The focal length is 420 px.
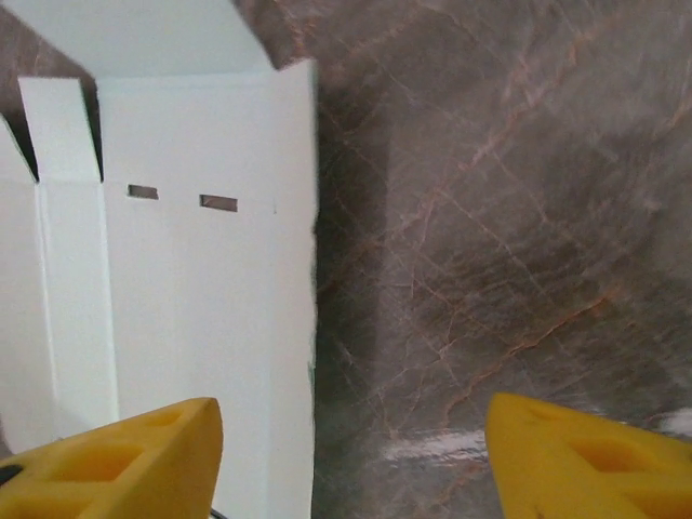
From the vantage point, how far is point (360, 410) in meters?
0.146

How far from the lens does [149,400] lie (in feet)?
0.679

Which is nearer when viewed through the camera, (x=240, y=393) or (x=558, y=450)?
(x=558, y=450)

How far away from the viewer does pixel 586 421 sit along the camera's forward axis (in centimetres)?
7.5

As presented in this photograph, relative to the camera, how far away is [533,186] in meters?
0.108

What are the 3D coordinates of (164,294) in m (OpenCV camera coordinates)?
(-0.082, 0.017, 0.187)

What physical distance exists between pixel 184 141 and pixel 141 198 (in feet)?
0.123

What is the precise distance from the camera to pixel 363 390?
0.144 meters

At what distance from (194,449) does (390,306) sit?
0.072m

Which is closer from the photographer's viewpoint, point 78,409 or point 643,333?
point 643,333

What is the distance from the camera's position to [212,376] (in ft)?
0.593

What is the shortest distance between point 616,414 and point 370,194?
0.090m

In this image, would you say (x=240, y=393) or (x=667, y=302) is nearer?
(x=667, y=302)

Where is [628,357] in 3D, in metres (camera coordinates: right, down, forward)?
(0.069, 0.025, 0.104)

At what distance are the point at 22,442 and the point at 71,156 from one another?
7.66 inches

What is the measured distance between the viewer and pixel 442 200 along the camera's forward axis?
120 mm

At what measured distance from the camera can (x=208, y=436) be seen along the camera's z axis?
0.283 ft

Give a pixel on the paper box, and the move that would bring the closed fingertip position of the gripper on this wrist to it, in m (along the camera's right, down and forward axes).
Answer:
(184,270), offset (-0.070, -0.029, 0.084)
